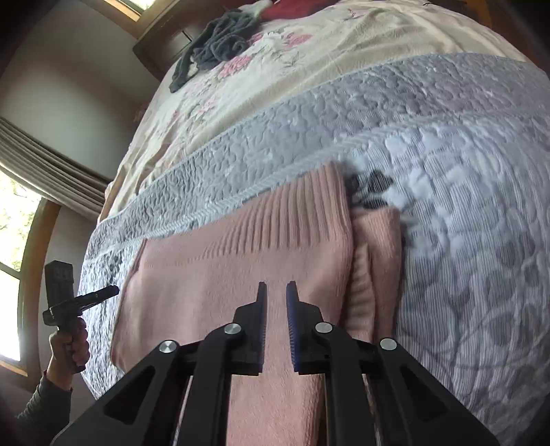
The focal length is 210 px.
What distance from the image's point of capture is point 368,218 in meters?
0.14

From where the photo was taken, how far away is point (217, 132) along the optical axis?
1.232 feet

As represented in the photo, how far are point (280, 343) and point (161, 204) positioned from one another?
425mm

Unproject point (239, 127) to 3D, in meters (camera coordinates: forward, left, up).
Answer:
(0.340, 0.065, 0.189)

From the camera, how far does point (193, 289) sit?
0.722ft

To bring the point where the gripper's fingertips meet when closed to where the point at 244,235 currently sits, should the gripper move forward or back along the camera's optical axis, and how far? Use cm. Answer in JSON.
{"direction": "forward", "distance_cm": 7.5}

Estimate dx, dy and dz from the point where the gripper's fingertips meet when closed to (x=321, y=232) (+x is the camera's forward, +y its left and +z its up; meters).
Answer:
(0.024, -0.033, 0.037)

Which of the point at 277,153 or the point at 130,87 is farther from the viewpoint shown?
the point at 130,87

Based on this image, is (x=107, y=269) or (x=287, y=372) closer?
(x=287, y=372)

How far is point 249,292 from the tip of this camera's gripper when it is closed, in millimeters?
50

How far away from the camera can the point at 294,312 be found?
9.2 centimetres

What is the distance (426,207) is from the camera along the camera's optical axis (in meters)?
0.12

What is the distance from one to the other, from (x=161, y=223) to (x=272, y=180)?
0.985 feet

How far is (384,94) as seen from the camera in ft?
0.58

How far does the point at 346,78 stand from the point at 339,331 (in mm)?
308

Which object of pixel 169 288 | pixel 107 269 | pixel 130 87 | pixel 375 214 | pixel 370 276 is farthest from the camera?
pixel 130 87

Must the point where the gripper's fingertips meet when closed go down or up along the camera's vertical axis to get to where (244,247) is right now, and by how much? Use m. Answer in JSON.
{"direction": "up", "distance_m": 0.024}

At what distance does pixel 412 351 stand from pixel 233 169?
12.52 inches

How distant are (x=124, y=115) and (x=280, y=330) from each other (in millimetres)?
2217

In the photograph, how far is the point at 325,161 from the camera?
0.20m

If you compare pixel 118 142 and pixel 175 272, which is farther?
pixel 118 142

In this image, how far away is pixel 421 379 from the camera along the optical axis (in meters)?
0.04

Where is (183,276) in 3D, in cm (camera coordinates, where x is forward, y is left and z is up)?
(24.3, 11.5, -5.4)

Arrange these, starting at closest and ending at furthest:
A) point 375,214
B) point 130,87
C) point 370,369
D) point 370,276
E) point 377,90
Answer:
point 370,369, point 370,276, point 375,214, point 377,90, point 130,87

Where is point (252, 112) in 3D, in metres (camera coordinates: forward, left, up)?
(0.332, 0.041, 0.217)

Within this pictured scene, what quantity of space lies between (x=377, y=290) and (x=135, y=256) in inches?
17.78

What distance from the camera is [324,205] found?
168 mm
